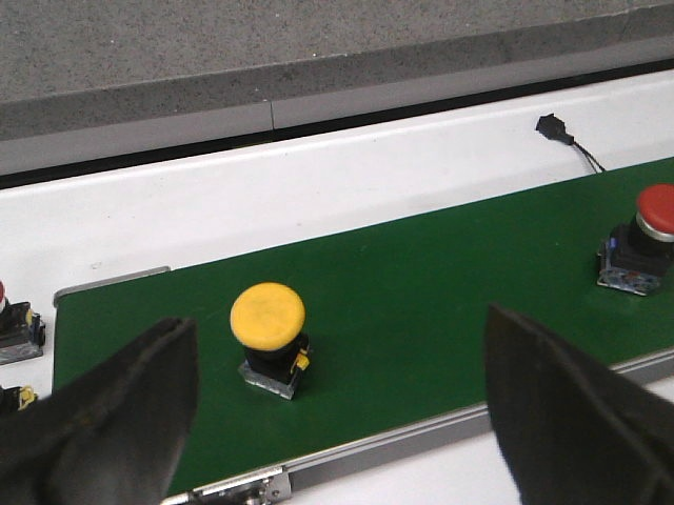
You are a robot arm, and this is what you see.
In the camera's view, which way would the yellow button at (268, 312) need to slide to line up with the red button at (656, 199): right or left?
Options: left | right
right

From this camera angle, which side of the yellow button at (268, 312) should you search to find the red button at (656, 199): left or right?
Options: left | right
right

